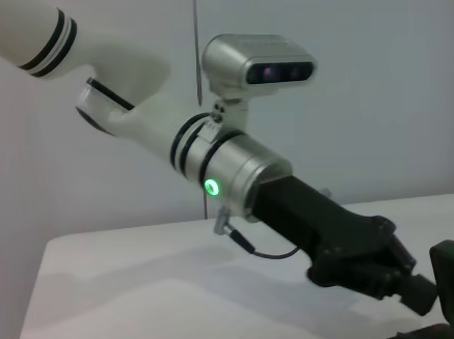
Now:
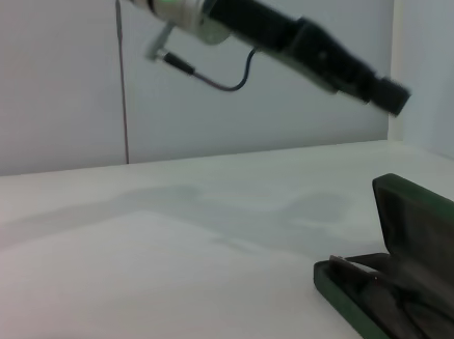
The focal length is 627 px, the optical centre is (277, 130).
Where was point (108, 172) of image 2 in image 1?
[188, 226]
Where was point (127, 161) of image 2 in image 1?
[205, 216]
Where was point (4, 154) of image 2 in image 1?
[93, 210]
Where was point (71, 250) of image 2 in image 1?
[158, 305]
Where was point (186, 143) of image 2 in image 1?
hidden
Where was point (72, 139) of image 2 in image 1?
[154, 194]
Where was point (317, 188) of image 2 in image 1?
hidden
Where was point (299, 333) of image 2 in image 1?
out of view
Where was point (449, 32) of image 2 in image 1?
out of view
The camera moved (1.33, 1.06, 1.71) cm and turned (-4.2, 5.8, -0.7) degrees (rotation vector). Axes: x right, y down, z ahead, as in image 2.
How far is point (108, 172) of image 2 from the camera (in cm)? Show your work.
Same point in image 1: (188, 226)
Lens distortion: small
With the camera's turn undone = (188, 226) rotated by (4.2, -5.8, 0.7) degrees = (122, 179)
Parallax in x = 122 - 108 = 14 px
Pixels from centre = 122 - 277 = -155 px
Depth = (focal length × move right - pixels from centre × move ahead) / parallax = (627 × 1.33 - (-155) × 1.71) / 14 = (833.91 - (-265.05)) / 14 = 1098.96 / 14 = 78.5 cm
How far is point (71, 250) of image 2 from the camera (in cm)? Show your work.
Same point in image 1: (158, 305)
Lens distortion: small
With the camera's turn undone = (158, 305) rotated by (4.2, -5.8, 0.7) degrees = (92, 258)
Parallax in x = 92 - 71 = 21 px
Pixels from centre = 92 - 277 = -185 px
Depth = (focal length × move right - pixels from centre × move ahead) / parallax = (627 × 1.33 - (-185) × 1.71) / 21 = (833.91 - (-316.35)) / 21 = 1150.26 / 21 = 54.8 cm
